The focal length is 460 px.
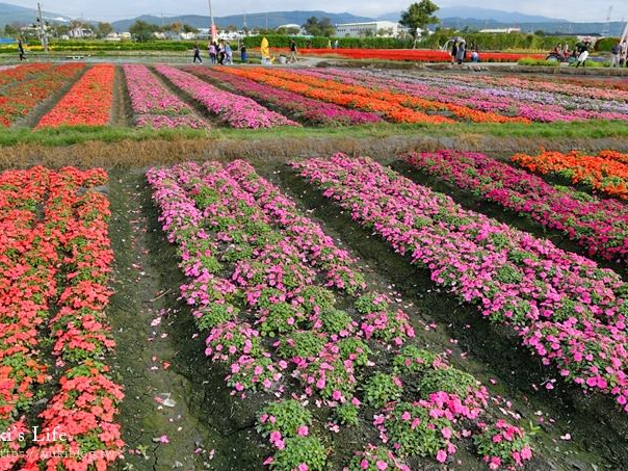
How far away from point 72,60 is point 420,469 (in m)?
61.8

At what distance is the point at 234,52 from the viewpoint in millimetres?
69281

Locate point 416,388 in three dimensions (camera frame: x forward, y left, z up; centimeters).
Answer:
(621, -139, -207)

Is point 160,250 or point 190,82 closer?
point 160,250

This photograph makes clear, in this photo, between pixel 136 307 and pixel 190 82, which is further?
pixel 190 82

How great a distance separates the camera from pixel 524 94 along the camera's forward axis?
31296 mm

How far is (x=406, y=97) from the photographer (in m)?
27.4

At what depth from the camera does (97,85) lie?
2977 cm

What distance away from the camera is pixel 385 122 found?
20634 millimetres

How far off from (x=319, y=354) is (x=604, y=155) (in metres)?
15.4

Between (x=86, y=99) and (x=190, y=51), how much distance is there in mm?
60088

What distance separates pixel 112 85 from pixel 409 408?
33.5m

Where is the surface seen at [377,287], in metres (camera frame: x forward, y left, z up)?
(9.01, -1.26, -1.02)

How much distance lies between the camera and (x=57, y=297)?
788 cm

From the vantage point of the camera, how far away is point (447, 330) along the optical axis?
25.8ft

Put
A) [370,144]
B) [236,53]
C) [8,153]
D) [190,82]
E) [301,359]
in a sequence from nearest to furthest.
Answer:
[301,359] < [8,153] < [370,144] < [190,82] < [236,53]

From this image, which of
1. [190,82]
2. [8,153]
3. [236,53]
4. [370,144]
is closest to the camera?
[8,153]

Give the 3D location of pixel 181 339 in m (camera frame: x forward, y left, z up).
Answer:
(7.29, 2.11, -1.65)

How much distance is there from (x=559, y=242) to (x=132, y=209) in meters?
10.6

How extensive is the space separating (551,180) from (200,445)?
13.7 meters

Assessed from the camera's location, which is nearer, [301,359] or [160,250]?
[301,359]

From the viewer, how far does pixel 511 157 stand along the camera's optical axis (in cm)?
1672

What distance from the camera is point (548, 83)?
37.1m
